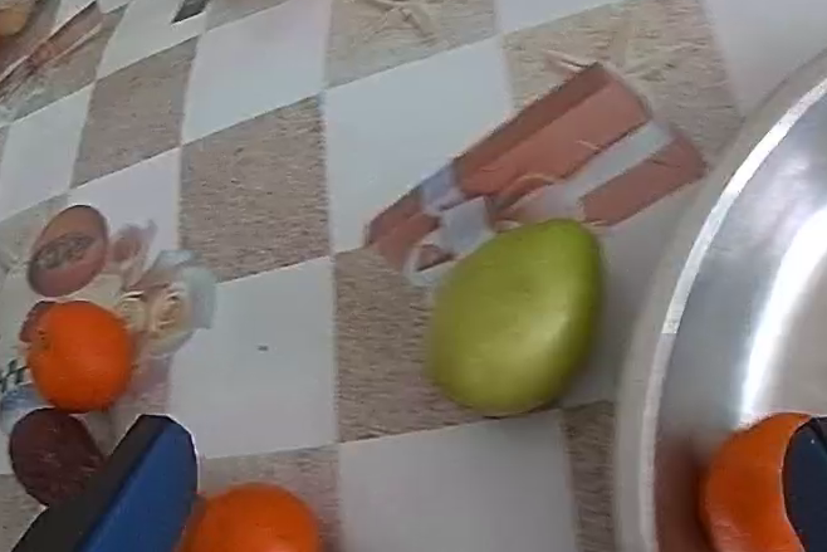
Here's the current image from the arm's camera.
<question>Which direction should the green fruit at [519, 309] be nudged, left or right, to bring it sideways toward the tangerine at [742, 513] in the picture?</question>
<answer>right</answer>
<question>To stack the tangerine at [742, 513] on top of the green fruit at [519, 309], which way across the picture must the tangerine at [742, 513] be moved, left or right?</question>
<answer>left</answer>
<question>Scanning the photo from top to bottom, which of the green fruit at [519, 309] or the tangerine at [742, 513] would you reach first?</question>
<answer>the green fruit</answer>
